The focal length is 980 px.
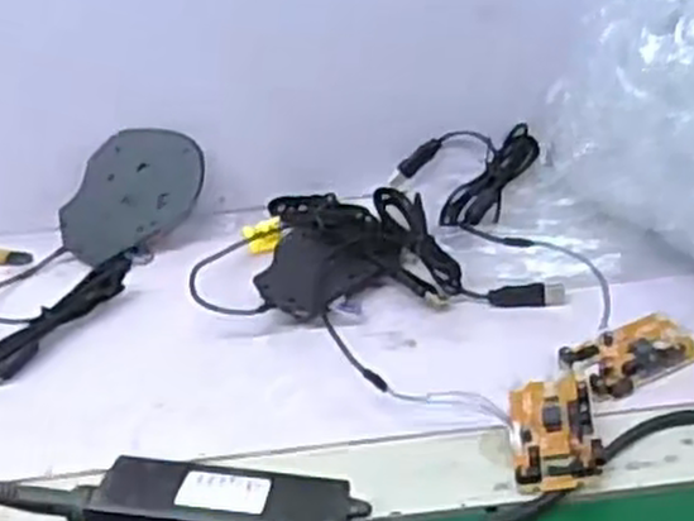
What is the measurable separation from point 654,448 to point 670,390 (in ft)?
0.132

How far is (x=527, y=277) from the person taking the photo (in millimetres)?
607

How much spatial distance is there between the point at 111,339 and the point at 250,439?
0.400ft

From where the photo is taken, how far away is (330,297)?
0.610 meters

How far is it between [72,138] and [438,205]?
0.284m

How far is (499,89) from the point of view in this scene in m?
0.693

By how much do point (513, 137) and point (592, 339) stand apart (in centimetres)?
18.0

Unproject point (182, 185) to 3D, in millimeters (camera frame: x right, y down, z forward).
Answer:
(-112, -51, 673)

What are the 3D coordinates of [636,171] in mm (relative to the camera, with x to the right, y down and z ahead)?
(174, -54, 583)

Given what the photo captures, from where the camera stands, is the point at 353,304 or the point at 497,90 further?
the point at 497,90

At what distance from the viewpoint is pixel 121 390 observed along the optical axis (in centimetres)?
58.3

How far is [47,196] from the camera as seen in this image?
739 millimetres

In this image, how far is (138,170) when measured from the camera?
0.680m

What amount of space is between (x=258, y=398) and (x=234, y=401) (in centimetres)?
1.4

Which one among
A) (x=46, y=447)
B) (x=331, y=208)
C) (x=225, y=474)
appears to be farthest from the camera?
(x=331, y=208)

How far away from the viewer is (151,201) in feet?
2.236

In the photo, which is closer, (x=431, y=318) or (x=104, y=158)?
(x=431, y=318)

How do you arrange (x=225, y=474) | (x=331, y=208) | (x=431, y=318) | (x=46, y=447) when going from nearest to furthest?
(x=225, y=474) < (x=46, y=447) < (x=431, y=318) < (x=331, y=208)

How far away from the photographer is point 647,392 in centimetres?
52.9

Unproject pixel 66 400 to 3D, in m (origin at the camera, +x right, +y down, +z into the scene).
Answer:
(-0.163, 0.081, 0.579)

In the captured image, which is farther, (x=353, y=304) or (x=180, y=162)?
(x=180, y=162)

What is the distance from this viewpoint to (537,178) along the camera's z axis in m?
0.685

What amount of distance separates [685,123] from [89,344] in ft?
1.239
